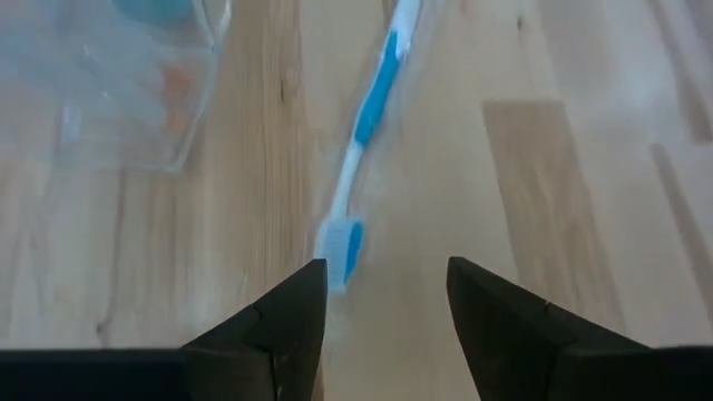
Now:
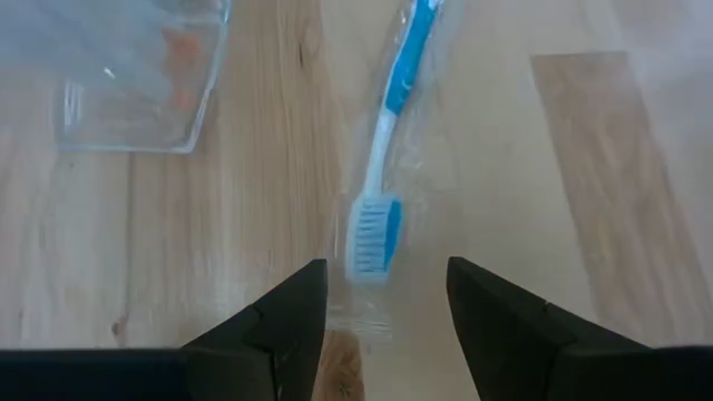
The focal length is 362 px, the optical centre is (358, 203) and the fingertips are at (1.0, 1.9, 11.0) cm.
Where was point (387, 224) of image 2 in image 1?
[348, 244]
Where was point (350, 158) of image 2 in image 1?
[321, 184]
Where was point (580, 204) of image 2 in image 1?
[517, 230]
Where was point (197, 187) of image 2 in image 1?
[183, 204]
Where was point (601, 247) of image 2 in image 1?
[533, 269]
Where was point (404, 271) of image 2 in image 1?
[363, 285]
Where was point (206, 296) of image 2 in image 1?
[186, 304]
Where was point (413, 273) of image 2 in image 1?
[371, 287]
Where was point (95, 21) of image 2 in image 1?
[96, 50]
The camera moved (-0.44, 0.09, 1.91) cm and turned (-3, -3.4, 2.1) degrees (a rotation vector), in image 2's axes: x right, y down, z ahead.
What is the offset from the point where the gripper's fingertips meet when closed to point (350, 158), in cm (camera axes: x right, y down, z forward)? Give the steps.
Match in image 1: (321, 184)
Lens distortion: small
Without the rotation = (321, 184) rotated by (3, 3.4, -2.1) degrees = (341, 166)
Shift in x = 341 - 350 = -9 px, too small to triangulate
Estimated depth ≈ 13.8 cm
Right of the camera = (x - centre x) × depth / focal length = (350 - 358) × 13.8 / 362 = -0.3 cm
Down from the camera = (y - centre y) × depth / focal length = (158 - 203) × 13.8 / 362 = -1.7 cm
Offset = (right, down, depth) - fingertips = (-0.3, -1.7, 13.8) - (1.0, 1.9, 11.0) = (-1.3, -3.6, 2.8) cm
Between the fingers? no
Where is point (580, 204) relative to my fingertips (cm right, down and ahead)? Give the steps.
Match in image 1: (517, 230)
Lens distortion: small, but the parallax is too slight for a reliable depth
Estimated depth ≈ 14.0 cm
Right of the camera = (x - centre x) × depth / focal length = (580 - 358) × 14.0 / 362 = 8.6 cm
Down from the camera = (y - centre y) × depth / focal length = (204 - 203) × 14.0 / 362 = 0.0 cm
Offset = (right, down, depth) - fingertips = (8.6, 0.0, 14.0) - (1.0, 1.9, 11.0) = (7.6, -1.9, 3.0) cm
Between the fingers? no
